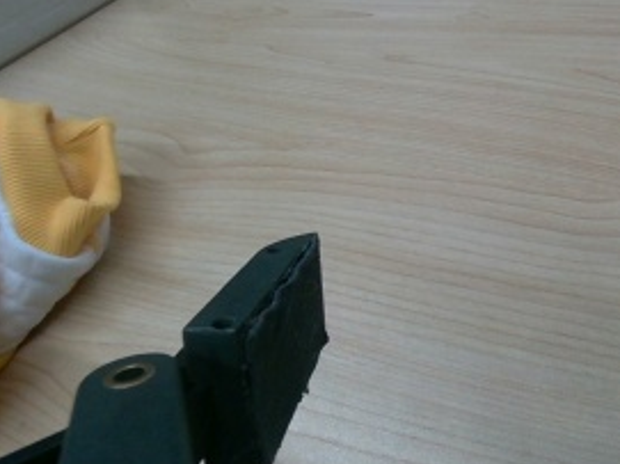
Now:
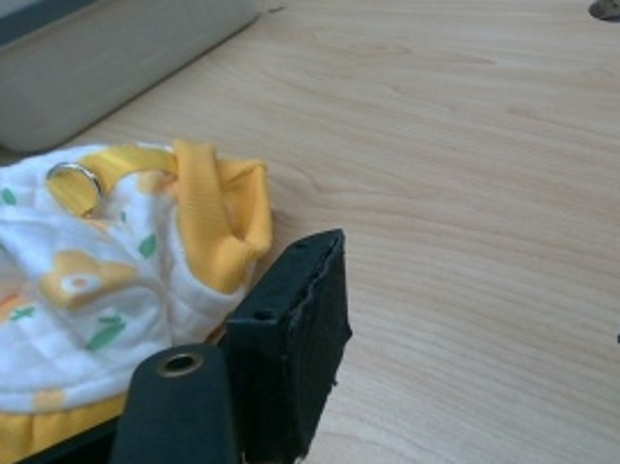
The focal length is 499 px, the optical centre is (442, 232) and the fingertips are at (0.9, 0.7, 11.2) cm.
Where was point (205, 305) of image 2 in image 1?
[40, 271]
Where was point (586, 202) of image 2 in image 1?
[458, 134]
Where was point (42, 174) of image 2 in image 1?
out of view
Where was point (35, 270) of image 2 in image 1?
out of view
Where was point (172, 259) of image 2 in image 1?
out of view
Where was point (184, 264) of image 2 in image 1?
[10, 228]
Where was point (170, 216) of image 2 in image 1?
out of view
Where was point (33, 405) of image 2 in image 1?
out of view
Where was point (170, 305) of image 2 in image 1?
out of view
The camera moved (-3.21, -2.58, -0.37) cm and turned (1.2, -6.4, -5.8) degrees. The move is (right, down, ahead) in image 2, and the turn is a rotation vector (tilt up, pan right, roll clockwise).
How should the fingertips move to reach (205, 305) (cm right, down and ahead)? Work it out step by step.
Same point in image 1: (40, 271)
Lens distortion: small
With the camera's turn undone = (40, 271) rotated by (-1.2, 6.4, 5.8) degrees = (122, 243)
Disparity in x = 122 - 205 = -83 px
Pixels from centre = 122 - 442 = -320 px
Depth = (focal length * move right - pixels from centre * move ahead) / disparity = (499 * (-3.21) - (-320) * (-0.37)) / (-83) = (-1601.79 - 118.4) / (-83) = -1720.19 / (-83) = 20.7 cm
Right of the camera = (x - centre x) * depth / focal length = (205 - 442) * 20.7 / 499 = -9.8 cm
Down from the camera = (y - centre y) * depth / focal length = (305 - 232) * 20.7 / 499 = 3.0 cm
From the fingertips = (right, down, depth) - fingertips = (-9.8, 3.0, 20.7) - (0.9, 0.7, 11.2) = (-10.7, 2.3, 9.5) cm
Between the fingers? no
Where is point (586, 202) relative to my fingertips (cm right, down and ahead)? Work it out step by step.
Same point in image 1: (458, 134)
Lens distortion: small
With the camera's turn undone = (458, 134) rotated by (-1.2, 6.4, 5.8) degrees = (523, 149)
Disparity in x = 523 - 586 = -63 px
Pixels from centre = 523 - 442 = 81 px
Depth = (focal length * move right - pixels from centre * move ahead) / disparity = (499 * (-3.21) - 81 * (-0.37)) / (-63) = (-1601.79 - (-29.97)) / (-63) = -1571.82 / (-63) = 24.9 cm
Right of the camera = (x - centre x) * depth / focal length = (586 - 442) * 24.9 / 499 = 7.2 cm
Down from the camera = (y - centre y) * depth / focal length = (202 - 232) * 24.9 / 499 = -1.5 cm
From the fingertips = (right, down, depth) - fingertips = (7.2, -1.5, 24.9) - (0.9, 0.7, 11.2) = (6.3, -2.2, 13.7) cm
Between the fingers? no
